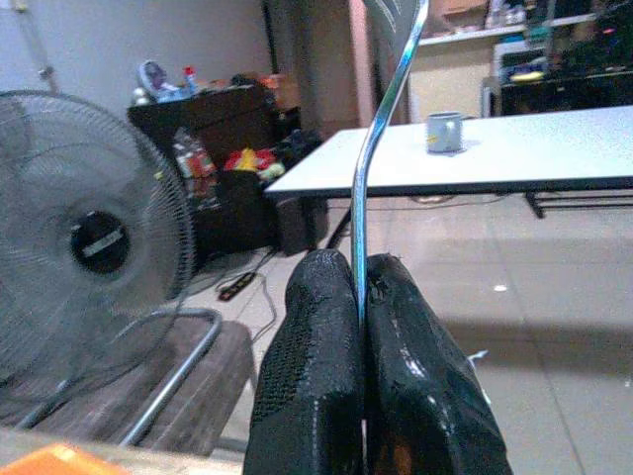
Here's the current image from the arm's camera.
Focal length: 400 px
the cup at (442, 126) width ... 68 millimetres
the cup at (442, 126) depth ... 838 millimetres
